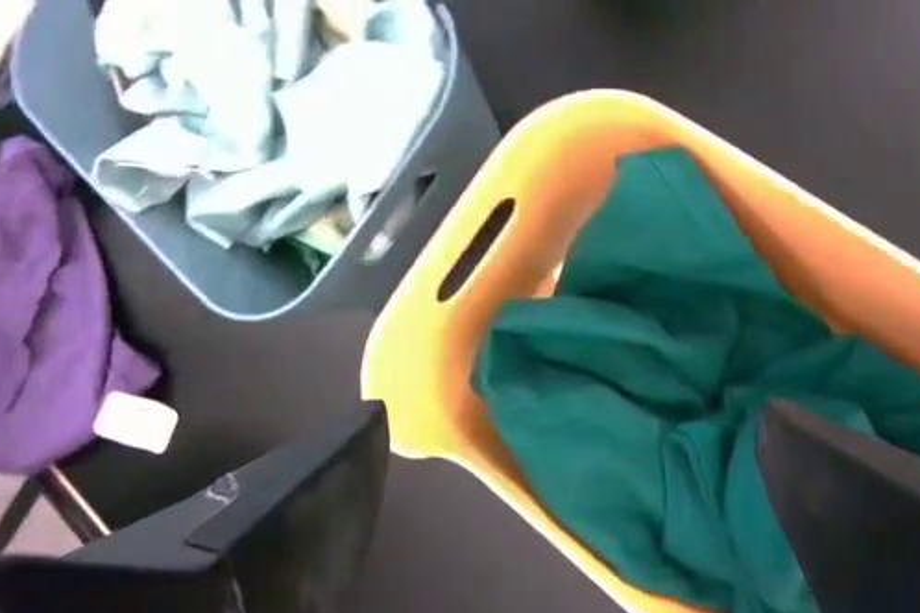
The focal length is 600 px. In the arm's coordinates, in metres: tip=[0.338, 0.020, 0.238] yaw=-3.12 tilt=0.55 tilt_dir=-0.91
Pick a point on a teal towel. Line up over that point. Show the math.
Teal towel: at (653, 434)
Where the gripper would land: (695, 398)
Error right in the picture ≈ -0.018 m
Error up in the picture ≈ -0.018 m
Picture right, in the arm's axes = (cos(yaw), sin(yaw)) = (cos(-3.12), sin(-3.12)) = (-1.000, -0.022)
Picture up, in the arm's axes = (-sin(yaw), cos(yaw)) = (0.022, -1.000)
Move = error right × picture right + error up × picture up = -0.018 × (-1.000, -0.022) + (-0.018) × (0.022, -1.000) = (0.018, 0.018) m
Target = tip + move = (0.338, 0.020) + (0.018, 0.018) = (0.356, 0.038) m
Length of the move = √(0.018² + 0.018²) = 0.025 m
Lined up before moving (within 0.02 m)? 0.025 ≥ 0.02, so no
